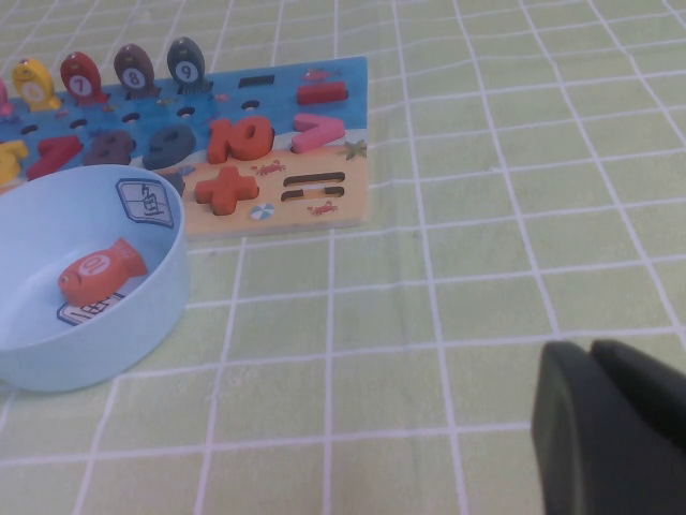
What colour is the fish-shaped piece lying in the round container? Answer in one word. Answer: Red
In this picture, how far from the camera is the spot at pixel <251, 466>, in millimetres? Answer: Roughly 262 millimetres
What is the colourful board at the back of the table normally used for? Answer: It is a puzzle toy that helps young children learn numbers and counting.
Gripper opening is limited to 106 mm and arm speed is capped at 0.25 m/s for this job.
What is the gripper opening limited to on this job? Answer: The gripper opening is limited to 106 mm.
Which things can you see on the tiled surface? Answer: A light blue bowl with a red fish-shaped piece inside, a colourful number puzzle board, and part of a dark gripper.
what depth is the blue bowl at <140, 323> at
Answer in millimetres. Answer: Roughly 302 millimetres
